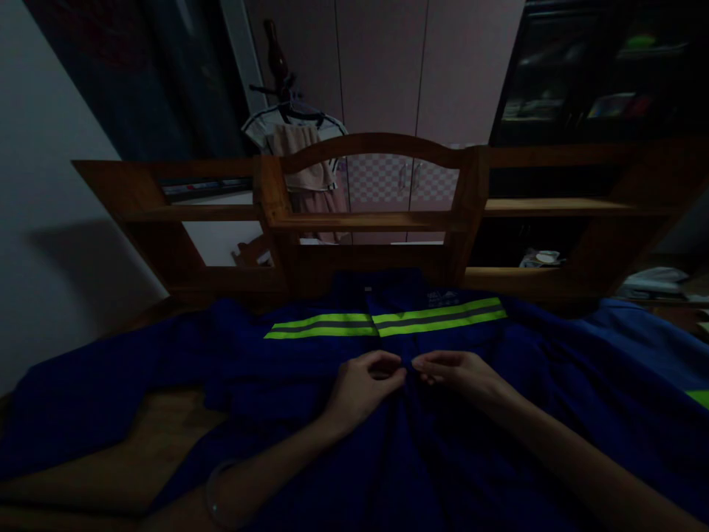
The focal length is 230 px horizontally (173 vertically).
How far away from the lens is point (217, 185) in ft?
3.550

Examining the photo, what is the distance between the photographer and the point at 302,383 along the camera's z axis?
309 millimetres

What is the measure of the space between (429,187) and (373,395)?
155.6cm

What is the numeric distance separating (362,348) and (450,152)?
0.483m

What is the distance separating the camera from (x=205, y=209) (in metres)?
0.503

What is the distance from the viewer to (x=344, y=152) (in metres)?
0.426

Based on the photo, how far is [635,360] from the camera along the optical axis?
0.303m

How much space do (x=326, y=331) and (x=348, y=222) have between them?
26.8cm

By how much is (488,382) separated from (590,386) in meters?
0.154

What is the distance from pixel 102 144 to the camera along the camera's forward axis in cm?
55.3

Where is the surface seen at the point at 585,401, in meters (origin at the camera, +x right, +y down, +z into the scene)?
(0.278, 0.216, 0.267)

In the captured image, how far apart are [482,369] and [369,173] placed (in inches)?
59.27

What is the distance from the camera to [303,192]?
1.310 m

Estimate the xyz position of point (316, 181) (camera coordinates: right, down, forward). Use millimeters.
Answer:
(-201, -601, 1241)

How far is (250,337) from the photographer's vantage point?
42.1 centimetres

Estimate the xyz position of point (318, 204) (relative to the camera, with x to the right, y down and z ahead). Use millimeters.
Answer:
(-209, -484, 1373)

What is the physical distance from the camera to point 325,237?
145.5 centimetres
